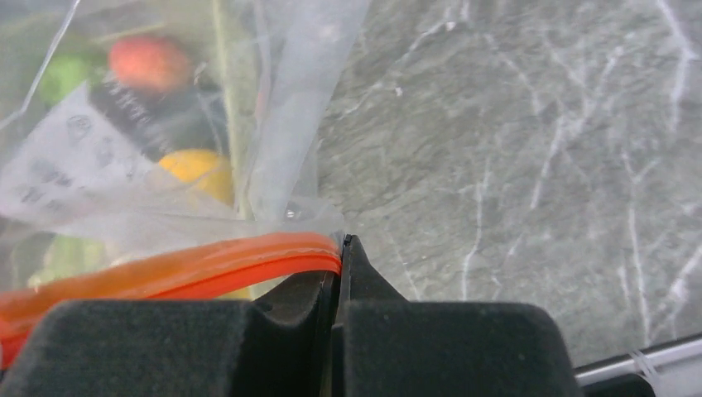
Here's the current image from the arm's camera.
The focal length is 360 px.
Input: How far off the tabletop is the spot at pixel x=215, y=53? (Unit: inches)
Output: It's 1.0 inches up.
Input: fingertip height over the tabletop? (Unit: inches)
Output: The drop is 7.2 inches.
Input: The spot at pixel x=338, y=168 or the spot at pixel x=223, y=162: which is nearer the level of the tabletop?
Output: The spot at pixel x=338, y=168 is lower.
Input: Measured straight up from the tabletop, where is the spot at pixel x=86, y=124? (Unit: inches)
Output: Its height is 2.1 inches.
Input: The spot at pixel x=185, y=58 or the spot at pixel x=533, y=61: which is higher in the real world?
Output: It's the spot at pixel x=185, y=58.
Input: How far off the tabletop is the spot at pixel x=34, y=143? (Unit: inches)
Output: It's 2.4 inches up.
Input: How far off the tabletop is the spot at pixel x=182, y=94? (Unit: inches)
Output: Its height is 1.3 inches.
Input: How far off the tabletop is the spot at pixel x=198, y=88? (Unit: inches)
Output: Its height is 1.1 inches.
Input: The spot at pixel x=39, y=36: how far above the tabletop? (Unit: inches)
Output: It's 2.3 inches up.
